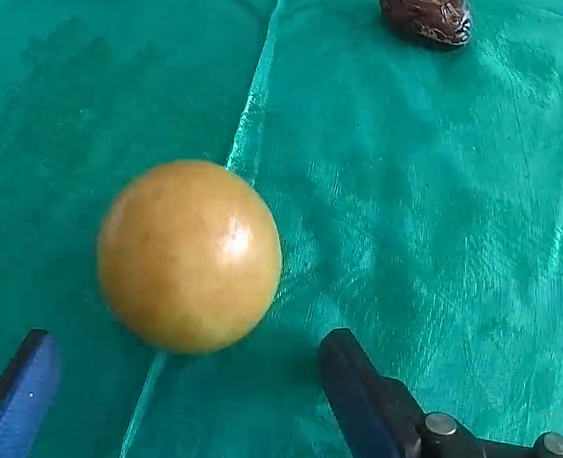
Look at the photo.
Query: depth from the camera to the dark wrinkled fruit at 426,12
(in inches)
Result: 6.8 in.
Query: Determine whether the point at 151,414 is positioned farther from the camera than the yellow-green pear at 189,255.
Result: yes
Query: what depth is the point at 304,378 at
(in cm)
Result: 12.2 cm.
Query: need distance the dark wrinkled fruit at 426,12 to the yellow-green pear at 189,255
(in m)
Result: Just about 0.155 m.
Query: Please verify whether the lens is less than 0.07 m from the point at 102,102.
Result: no
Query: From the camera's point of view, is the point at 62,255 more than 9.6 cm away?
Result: yes
